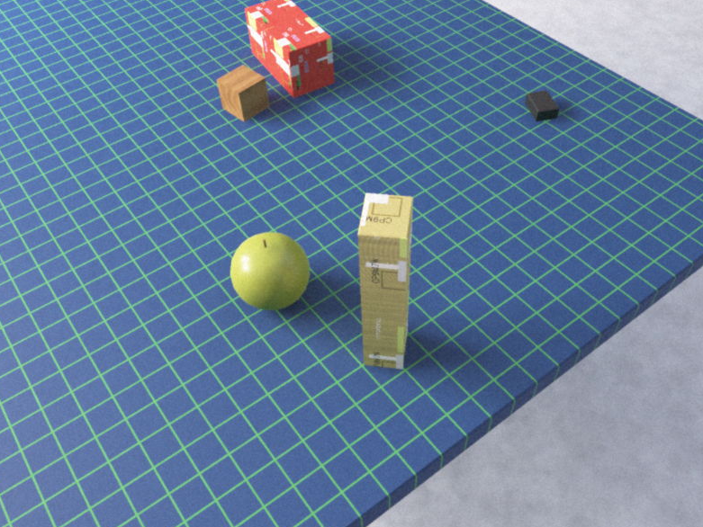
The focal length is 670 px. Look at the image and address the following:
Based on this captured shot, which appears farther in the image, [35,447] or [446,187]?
[446,187]

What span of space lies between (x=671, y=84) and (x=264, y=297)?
1861 mm

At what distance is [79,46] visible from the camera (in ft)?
3.34

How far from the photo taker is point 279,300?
2.106 feet

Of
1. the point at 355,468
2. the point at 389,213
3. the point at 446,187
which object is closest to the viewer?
the point at 389,213

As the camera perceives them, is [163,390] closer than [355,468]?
No

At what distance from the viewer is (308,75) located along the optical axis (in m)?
0.90

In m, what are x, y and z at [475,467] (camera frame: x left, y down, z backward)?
(-0.239, 0.392, -1.289)

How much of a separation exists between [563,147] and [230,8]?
583 mm

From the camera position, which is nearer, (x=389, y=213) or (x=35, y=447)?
(x=389, y=213)

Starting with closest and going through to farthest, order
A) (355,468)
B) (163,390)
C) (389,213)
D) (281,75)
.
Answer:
(389,213) < (355,468) < (163,390) < (281,75)

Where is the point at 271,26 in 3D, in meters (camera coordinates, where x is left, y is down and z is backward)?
(0.108, -0.318, -0.900)

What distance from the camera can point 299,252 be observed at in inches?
25.58

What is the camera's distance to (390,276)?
52.6 cm

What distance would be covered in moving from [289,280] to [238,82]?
1.147 feet

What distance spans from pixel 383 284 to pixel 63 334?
0.34 m

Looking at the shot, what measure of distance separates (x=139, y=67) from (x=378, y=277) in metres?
0.63

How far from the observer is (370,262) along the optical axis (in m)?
0.52

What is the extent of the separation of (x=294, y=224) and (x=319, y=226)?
0.03 m

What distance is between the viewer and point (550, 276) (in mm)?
694

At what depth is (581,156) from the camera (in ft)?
2.67

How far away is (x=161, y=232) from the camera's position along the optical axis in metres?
0.76

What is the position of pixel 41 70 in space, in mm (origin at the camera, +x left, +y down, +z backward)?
(452, -282, -979)
